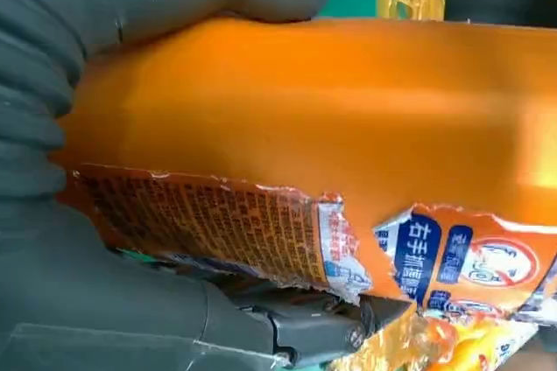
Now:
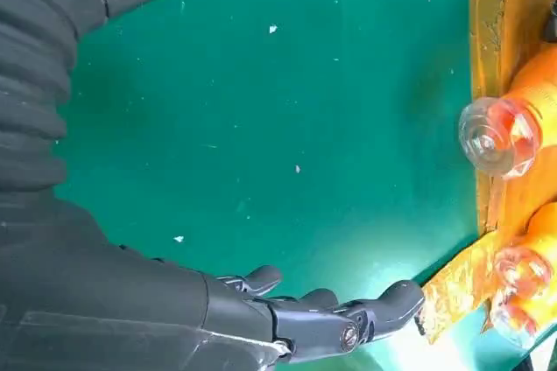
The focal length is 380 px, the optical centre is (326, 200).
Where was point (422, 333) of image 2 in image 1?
out of view
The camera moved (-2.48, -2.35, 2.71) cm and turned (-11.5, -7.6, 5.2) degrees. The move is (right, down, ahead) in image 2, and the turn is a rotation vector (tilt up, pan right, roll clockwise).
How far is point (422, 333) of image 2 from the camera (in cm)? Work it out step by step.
In image 1: out of view, so can't triangulate
Estimated depth ≈ 46.9 cm
